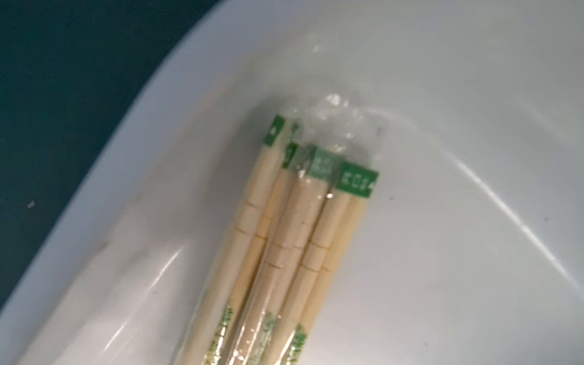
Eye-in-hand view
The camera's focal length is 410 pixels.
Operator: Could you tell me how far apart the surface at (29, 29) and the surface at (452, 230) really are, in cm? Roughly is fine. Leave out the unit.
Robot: 12
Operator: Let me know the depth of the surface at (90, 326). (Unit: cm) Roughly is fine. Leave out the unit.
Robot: 12
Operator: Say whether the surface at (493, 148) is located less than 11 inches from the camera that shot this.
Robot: Yes.
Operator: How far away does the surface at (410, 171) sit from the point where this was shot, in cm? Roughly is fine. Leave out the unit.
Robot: 12
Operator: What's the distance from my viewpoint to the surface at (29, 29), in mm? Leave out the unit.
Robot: 101
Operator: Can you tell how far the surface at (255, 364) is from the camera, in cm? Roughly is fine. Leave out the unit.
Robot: 11
